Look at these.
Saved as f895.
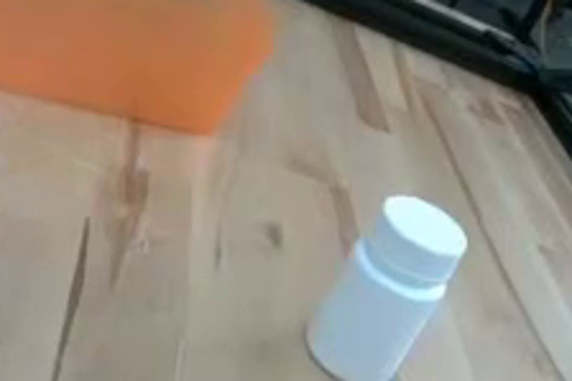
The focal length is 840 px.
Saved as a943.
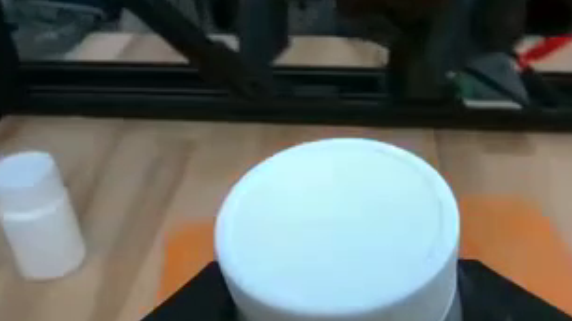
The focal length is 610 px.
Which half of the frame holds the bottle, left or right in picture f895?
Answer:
Right.
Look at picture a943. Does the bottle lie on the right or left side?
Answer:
Left.
